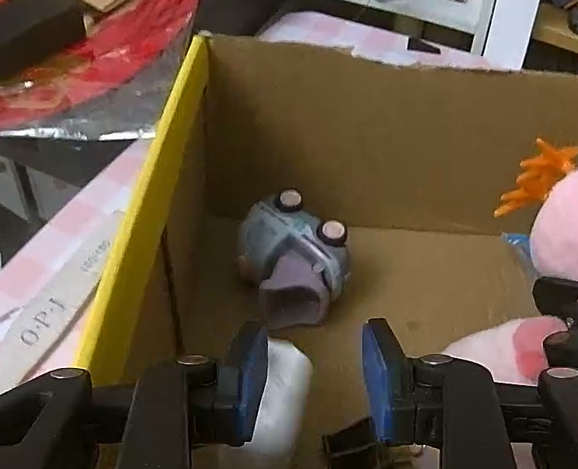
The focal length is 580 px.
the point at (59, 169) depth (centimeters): 40.6
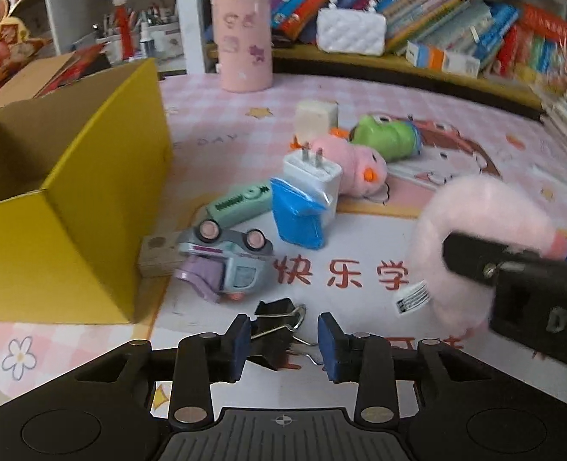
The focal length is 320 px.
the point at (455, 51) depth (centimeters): 51.7
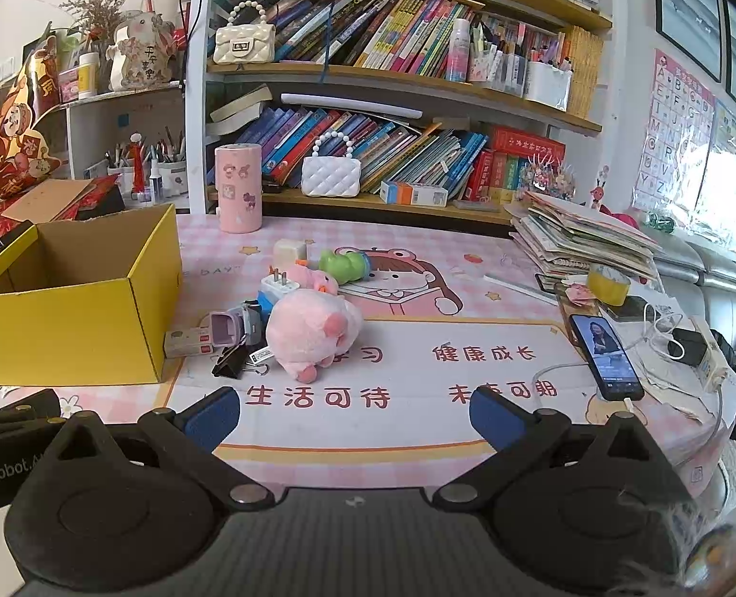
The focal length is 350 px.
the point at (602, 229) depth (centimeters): 58.0
